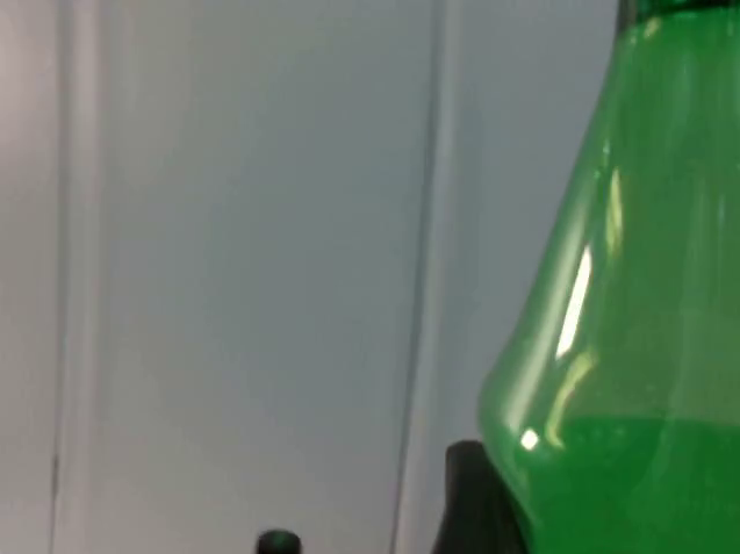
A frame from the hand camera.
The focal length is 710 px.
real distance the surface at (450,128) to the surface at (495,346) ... 17.2 cm.
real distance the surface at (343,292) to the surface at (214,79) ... 21.9 cm.
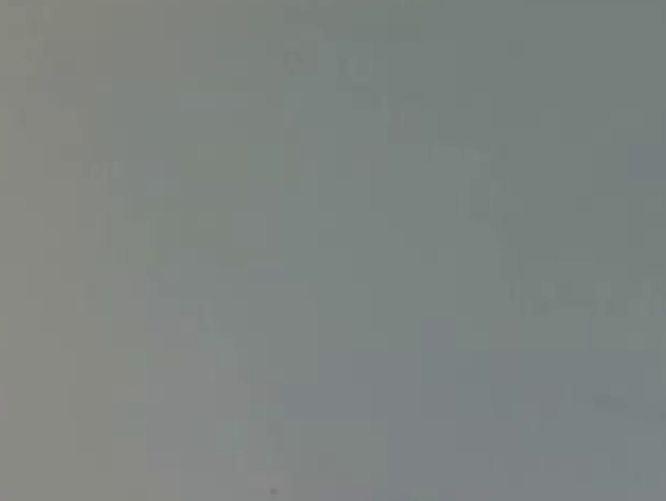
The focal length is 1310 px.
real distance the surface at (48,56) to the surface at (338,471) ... 25.4 cm.
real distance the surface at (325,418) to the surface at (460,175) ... 12.3 cm.
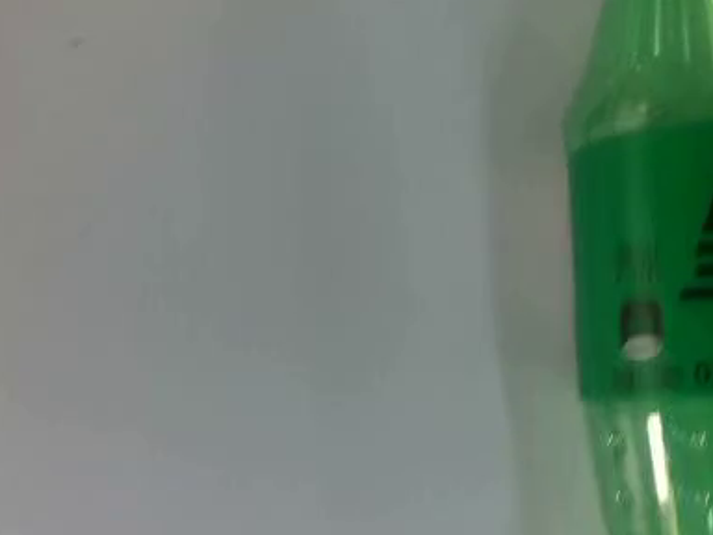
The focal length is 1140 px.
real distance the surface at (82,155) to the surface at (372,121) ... 7.6 cm.
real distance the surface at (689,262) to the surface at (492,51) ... 8.9 cm.
